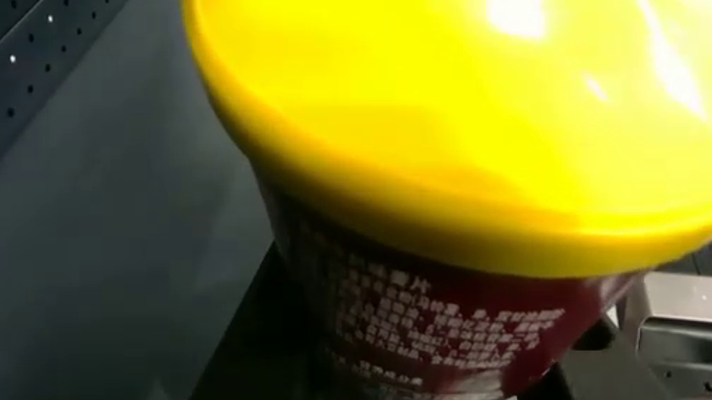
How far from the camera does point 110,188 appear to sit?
0.284m

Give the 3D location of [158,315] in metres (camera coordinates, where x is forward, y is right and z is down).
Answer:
(0.233, -0.099, 0.059)

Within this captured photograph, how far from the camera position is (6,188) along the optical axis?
11.16 inches

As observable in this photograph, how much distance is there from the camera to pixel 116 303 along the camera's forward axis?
23.6cm

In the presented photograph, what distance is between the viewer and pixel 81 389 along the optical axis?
0.688ft

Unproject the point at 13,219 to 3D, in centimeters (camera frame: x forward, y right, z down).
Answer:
(26.8, -19.4, 1.2)

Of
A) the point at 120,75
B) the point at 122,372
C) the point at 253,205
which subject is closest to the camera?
the point at 122,372

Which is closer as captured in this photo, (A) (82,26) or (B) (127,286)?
(B) (127,286)

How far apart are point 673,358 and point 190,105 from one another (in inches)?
17.24

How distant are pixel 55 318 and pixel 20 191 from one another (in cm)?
9.6

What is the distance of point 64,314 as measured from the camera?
0.760ft

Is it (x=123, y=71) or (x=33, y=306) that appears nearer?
(x=33, y=306)

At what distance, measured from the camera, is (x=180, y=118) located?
1.063 feet

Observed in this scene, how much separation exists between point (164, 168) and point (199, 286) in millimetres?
90

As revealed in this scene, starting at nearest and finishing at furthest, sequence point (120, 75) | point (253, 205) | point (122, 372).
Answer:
point (122, 372) < point (253, 205) < point (120, 75)

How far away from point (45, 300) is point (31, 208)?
6.7 centimetres

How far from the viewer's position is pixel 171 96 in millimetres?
339

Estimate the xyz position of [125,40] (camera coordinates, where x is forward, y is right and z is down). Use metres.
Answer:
(0.385, -0.184, -0.127)

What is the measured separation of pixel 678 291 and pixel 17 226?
1.610 ft

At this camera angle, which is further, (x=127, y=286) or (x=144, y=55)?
(x=144, y=55)

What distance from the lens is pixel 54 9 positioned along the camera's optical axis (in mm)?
362

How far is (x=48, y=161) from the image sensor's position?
298 millimetres

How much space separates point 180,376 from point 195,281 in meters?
0.049
